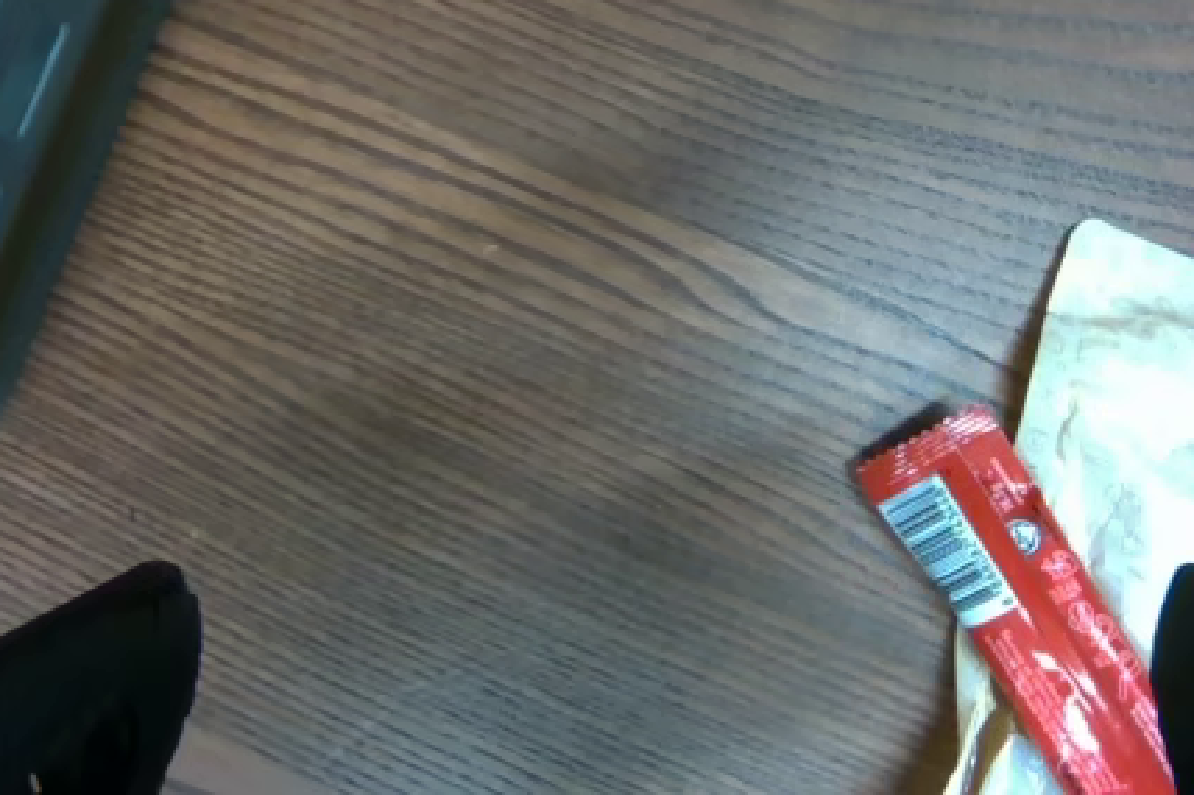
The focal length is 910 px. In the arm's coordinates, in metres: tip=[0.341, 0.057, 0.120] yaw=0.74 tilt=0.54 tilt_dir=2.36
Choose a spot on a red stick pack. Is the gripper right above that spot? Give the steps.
Red stick pack: pixel (949, 486)
Spot straight below the gripper: (675, 476)
Offset right in the image ≈ 0.062 m
Offset up in the image ≈ 0.000 m
Image right, in the arm's axes = (cos(yaw), sin(yaw)) = (cos(0.74), sin(0.74)) = (0.738, 0.674)
Image up, in the arm's axes = (-sin(yaw), cos(yaw)) = (-0.674, 0.738)
Move = offset right * image right + offset up * image up = 0.062 * (0.738, 0.674) + 0.000 * (-0.674, 0.738) = (0.046, 0.042) m
Goal = tip + move = (0.341, 0.057) + (0.046, 0.042) = (0.387, 0.099) m
Distance to move = sqrt(0.046^2 + 0.042^2) = 0.062 m
Lined up (within 0.02 m)? 0.062 >= 0.02, so no
